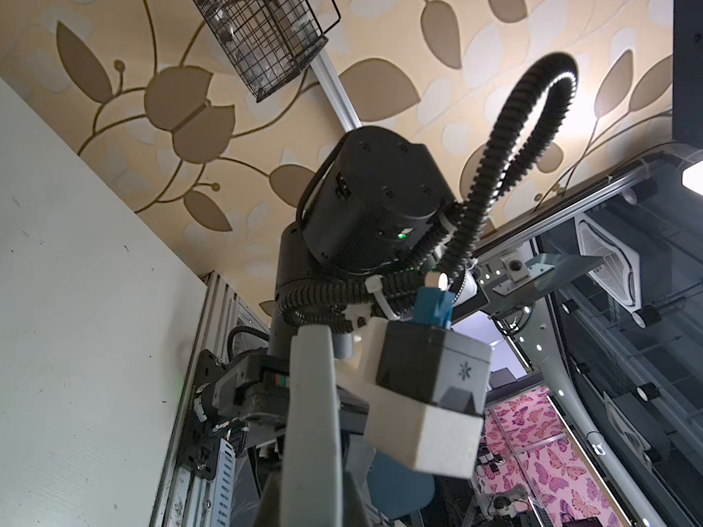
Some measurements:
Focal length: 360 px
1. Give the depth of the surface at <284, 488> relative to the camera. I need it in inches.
2.7 in
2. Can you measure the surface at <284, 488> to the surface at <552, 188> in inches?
34.3 in
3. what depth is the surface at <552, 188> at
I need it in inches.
31.8 in
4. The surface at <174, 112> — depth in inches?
24.1 in
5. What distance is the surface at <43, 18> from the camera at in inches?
20.3 in
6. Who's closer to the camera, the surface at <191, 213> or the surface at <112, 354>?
The surface at <112, 354>
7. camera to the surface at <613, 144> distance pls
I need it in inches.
30.7 in
